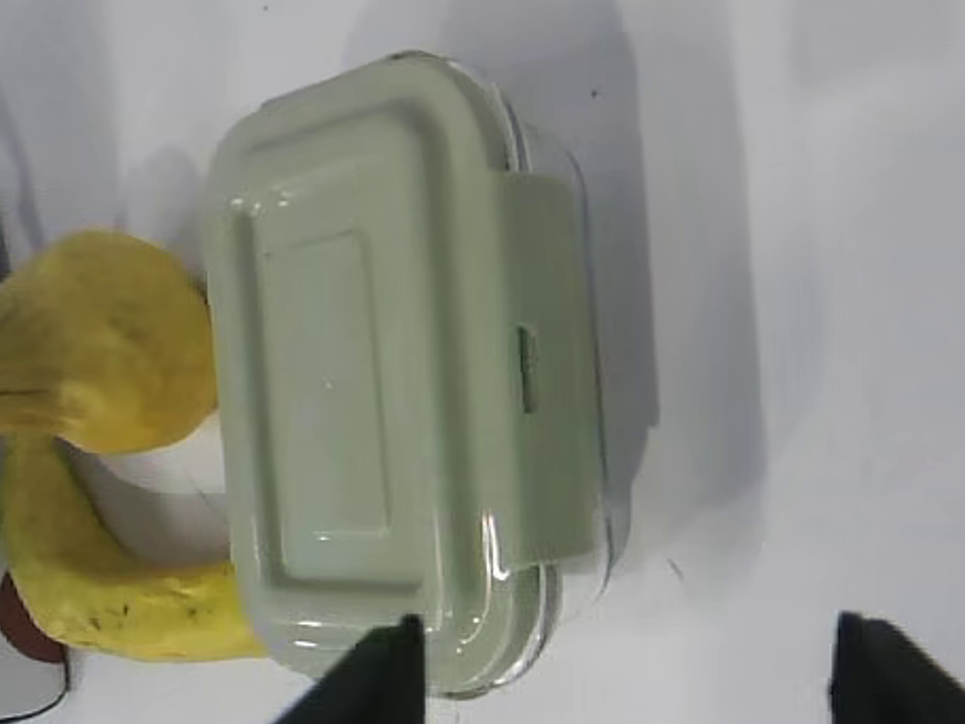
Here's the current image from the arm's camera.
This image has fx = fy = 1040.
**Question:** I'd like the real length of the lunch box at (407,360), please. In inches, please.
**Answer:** It measures roughly 5.6 inches.

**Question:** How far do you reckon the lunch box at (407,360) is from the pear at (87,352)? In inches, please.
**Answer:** They're about 5.8 inches apart.

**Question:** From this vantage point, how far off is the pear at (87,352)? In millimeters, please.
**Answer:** It's 319 millimeters away.

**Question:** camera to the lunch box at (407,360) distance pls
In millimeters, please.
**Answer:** Somewhere near 228 millimeters.

